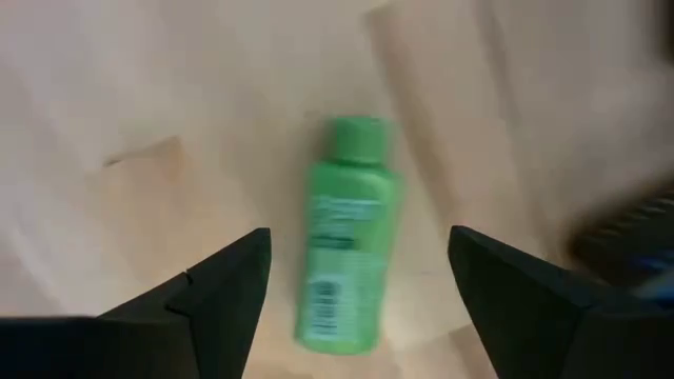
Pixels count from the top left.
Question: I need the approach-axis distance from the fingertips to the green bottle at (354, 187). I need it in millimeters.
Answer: 23

